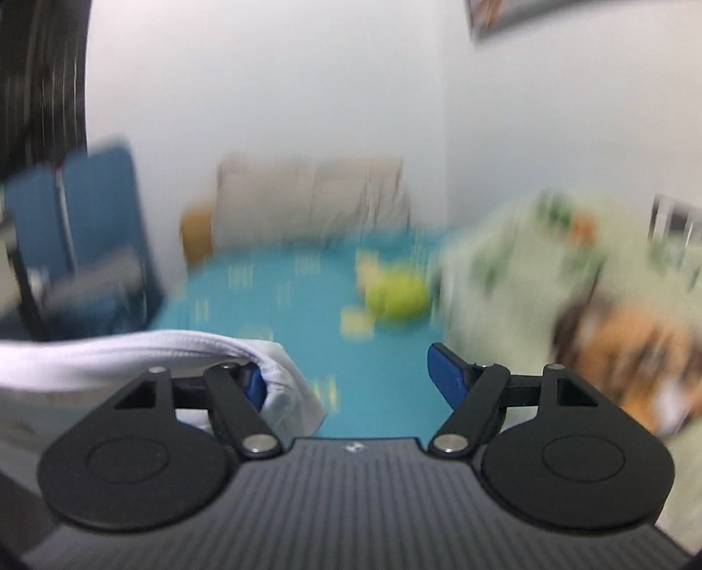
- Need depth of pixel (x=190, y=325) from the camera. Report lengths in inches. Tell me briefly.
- Relative to the camera, pixel (x=190, y=325) sits at a depth of 26.2 inches.
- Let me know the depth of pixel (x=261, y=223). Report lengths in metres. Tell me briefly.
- In this image, the depth of pixel (x=261, y=223) is roughly 1.043 metres.
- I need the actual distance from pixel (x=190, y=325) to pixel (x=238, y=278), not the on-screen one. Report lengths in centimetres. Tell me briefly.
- The actual distance between pixel (x=190, y=325) and pixel (x=238, y=278) is close to 26.1 centimetres.
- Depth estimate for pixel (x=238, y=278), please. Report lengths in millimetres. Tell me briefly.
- The distance between the lens and pixel (x=238, y=278) is 902 millimetres.
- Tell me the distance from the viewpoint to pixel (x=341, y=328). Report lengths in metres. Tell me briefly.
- Pixel (x=341, y=328) lies at roughly 0.628 metres from the camera.
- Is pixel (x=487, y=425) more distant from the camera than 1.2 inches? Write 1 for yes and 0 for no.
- 1
